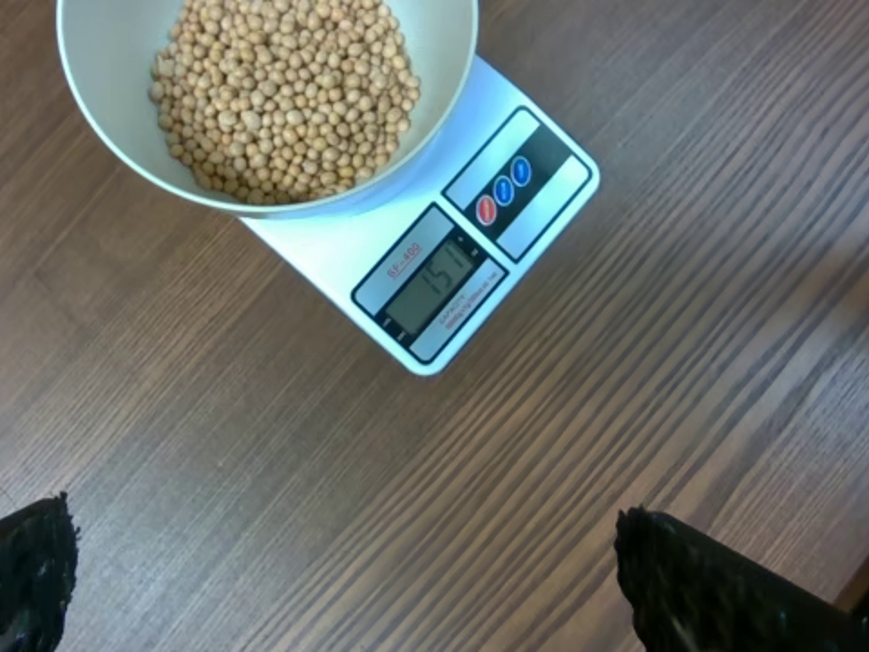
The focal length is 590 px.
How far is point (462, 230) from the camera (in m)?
0.307
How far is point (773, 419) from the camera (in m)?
0.318
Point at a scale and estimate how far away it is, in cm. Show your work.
Position in the image: (419, 263)
Edges: (335, 302), (522, 93)
Apparent size = √((522 - 335)² + (302 - 93)²) = 280 px
Actual size ≈ 15.0 cm
Depth = focal length × actual size / apparent size = 590 × 15.0 / 280 = 31.6 cm
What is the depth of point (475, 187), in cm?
30.8
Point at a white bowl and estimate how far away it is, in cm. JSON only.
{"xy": [113, 29], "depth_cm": 25.4}
